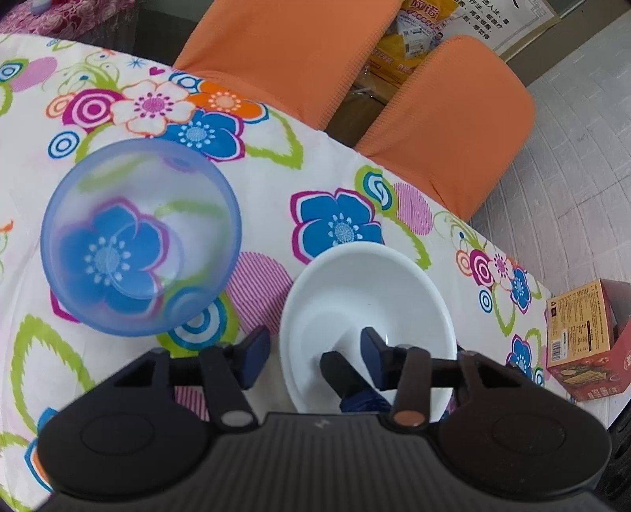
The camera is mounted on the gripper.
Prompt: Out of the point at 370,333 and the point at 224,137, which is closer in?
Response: the point at 370,333

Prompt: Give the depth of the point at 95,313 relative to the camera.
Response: 4.1 inches

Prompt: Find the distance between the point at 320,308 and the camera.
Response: 7.4 inches

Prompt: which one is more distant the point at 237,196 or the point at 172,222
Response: the point at 237,196

